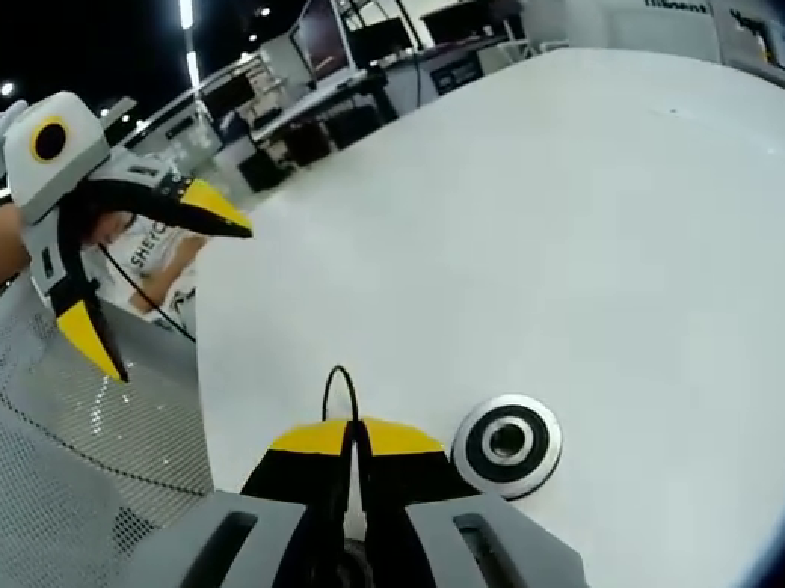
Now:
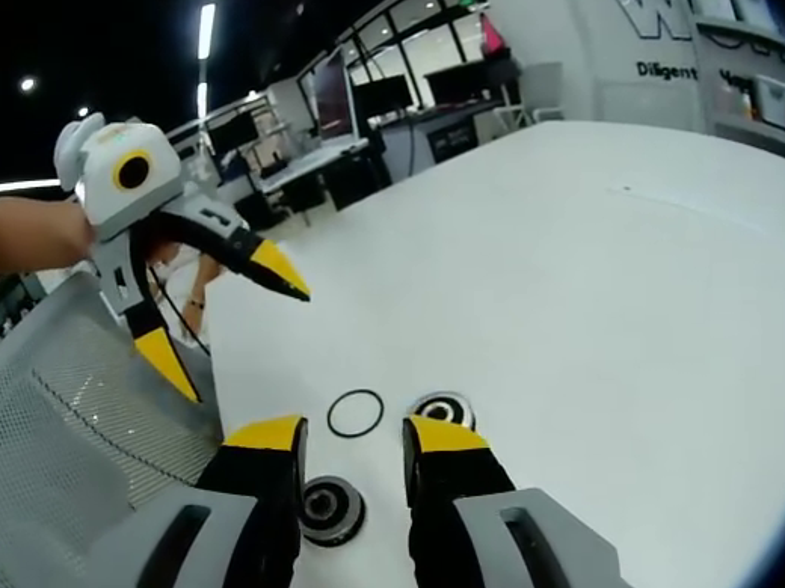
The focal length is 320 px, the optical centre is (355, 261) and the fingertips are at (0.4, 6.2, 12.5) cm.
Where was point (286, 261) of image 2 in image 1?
[221, 197]
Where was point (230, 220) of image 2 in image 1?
[158, 170]
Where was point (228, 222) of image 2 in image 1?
[156, 172]
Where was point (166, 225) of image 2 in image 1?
[98, 194]
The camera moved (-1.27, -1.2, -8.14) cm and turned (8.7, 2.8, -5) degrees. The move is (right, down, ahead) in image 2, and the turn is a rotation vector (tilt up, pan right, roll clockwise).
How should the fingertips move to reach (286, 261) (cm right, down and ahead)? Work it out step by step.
Match in image 1: (221, 197)
Lens distortion: small
With the camera's turn undone = (221, 197) rotated by (-8.7, -2.8, 5) degrees = (209, 234)
Disparity in x = 209 - 286 = -77 px
Pixels from centre = 209 - 355 = -146 px
Depth = (focal length * move right - pixels from centre * move ahead) / disparity = (320 * (-1.27) - (-146) * (-8.14)) / (-77) = (-406.4 - 1188.44) / (-77) = -1594.84 / (-77) = 20.7 cm
Right of the camera = (x - centre x) * depth / focal length = (286 - 355) * 20.7 / 320 = -4.5 cm
Down from the camera = (y - centre y) * depth / focal length = (261 - 261) * 20.7 / 320 = 0.0 cm
Offset = (right, down, depth) - fingertips = (-4.5, 0.0, 20.7) - (0.4, 6.2, 12.5) = (-4.9, -6.2, 8.2) cm
Between the fingers? no
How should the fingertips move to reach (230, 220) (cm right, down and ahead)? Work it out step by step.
Match in image 1: (158, 170)
Lens distortion: too large to triangulate
Depth ≈ 21.2 cm
Right of the camera ≈ -8.8 cm
Down from the camera ≈ -2.9 cm
Offset = (right, down, depth) - fingertips = (-8.8, -2.9, 21.2) - (0.4, 6.2, 12.5) = (-9.2, -9.1, 8.7) cm
Between the fingers? no
